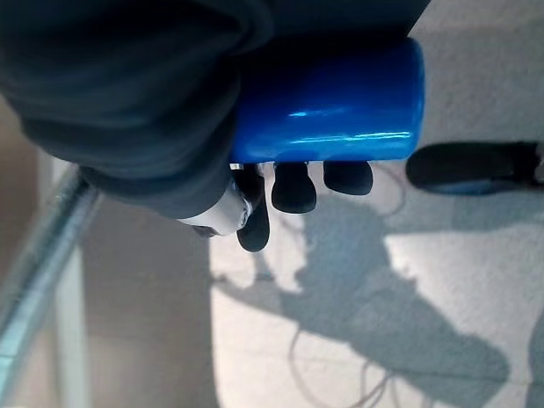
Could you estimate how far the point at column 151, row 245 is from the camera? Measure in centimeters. 49.9 centimeters
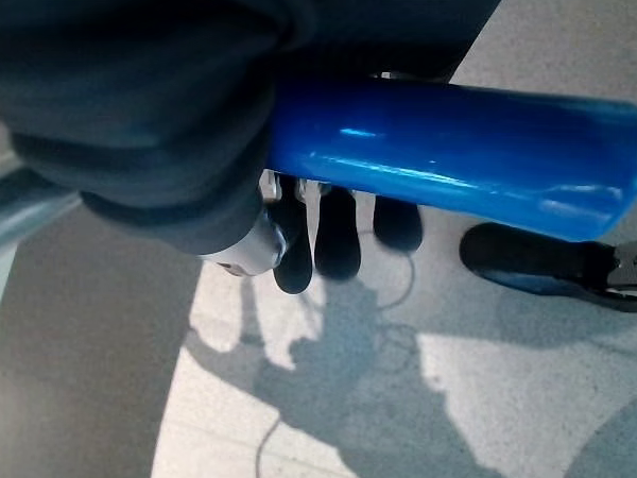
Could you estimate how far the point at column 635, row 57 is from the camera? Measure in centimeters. 41.8 centimeters
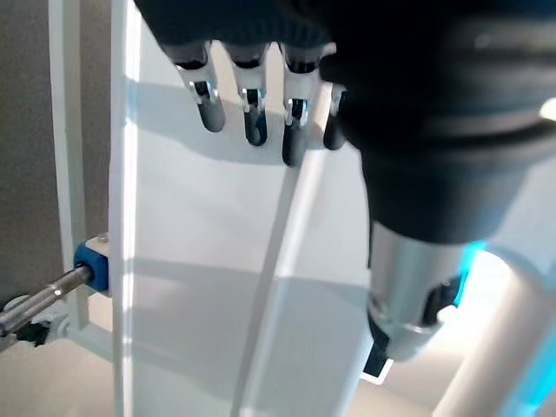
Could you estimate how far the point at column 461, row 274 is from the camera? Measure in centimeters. 6.6 centimeters
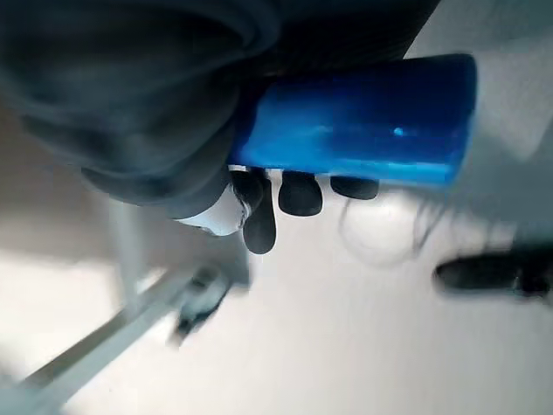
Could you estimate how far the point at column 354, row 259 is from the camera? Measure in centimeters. 52.9 centimeters
